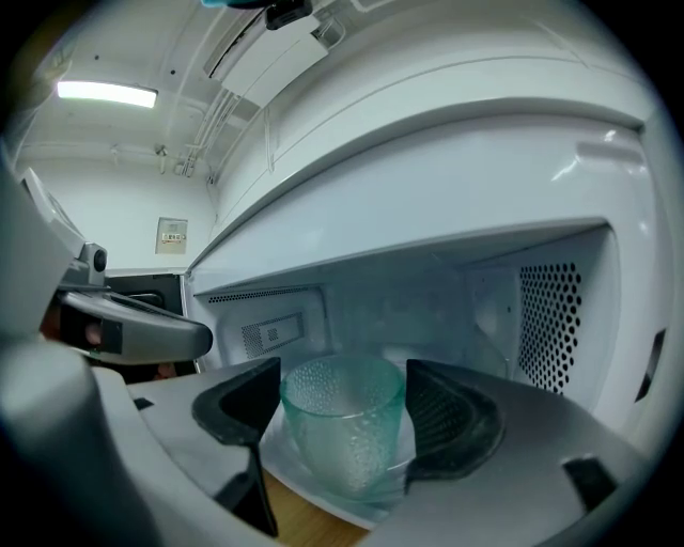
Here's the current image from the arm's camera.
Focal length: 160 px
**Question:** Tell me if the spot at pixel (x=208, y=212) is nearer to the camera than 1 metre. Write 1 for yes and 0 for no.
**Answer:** 0

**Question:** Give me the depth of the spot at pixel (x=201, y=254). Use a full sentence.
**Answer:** Along the camera's viewing axis, the spot at pixel (x=201, y=254) is 0.106 metres out.

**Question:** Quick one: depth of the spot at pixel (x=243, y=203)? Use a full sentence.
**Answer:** From where the picture was taken, the spot at pixel (x=243, y=203) is about 1.586 metres away.

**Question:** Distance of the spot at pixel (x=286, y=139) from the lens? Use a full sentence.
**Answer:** The spot at pixel (x=286, y=139) appears at a camera distance of 1.137 metres.

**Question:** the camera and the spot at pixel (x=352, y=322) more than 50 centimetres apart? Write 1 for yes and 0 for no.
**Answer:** 0

